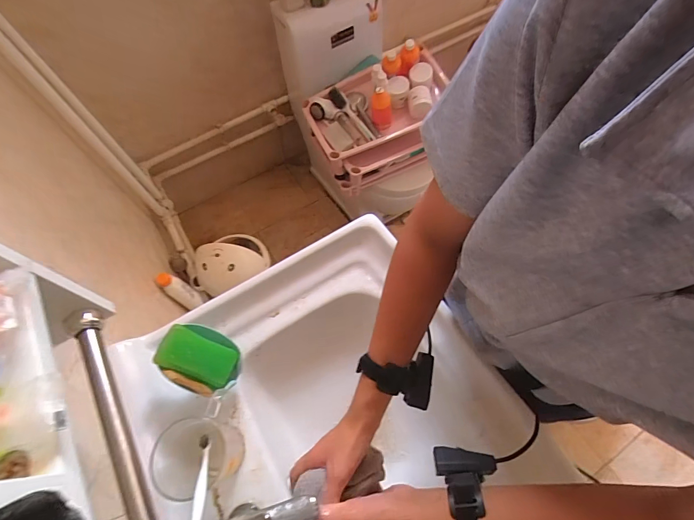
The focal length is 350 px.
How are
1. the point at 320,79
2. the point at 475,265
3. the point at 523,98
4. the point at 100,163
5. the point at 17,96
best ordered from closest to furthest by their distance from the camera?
the point at 523,98, the point at 475,265, the point at 17,96, the point at 100,163, the point at 320,79

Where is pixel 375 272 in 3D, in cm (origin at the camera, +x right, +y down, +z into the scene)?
(4.9, 2.2, 61.4)

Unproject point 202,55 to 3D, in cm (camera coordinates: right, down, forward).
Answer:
(-52.8, -75.2, 128.9)

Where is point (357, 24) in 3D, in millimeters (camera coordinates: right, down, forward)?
(33, -783, 1167)

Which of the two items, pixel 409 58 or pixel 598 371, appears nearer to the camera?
pixel 598 371

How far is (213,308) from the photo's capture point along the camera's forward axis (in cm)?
55.8

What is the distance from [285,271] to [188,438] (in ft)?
0.891

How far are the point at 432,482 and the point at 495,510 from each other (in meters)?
0.220

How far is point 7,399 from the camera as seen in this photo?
19.7 centimetres

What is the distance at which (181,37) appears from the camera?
4.008 ft

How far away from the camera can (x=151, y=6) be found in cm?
110.0

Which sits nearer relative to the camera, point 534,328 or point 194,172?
point 534,328

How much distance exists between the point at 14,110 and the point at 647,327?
3.233 feet

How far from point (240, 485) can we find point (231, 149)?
1301 mm

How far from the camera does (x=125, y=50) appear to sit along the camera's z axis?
1.191m

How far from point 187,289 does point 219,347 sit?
51.0 centimetres

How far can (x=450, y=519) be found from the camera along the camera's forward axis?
36.3cm

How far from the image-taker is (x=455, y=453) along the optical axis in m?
0.424

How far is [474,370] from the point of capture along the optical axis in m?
0.527

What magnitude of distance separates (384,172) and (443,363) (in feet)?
2.412

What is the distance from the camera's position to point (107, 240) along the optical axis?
30.34 inches

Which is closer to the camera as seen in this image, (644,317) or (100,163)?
(644,317)

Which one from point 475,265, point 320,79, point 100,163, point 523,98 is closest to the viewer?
point 523,98
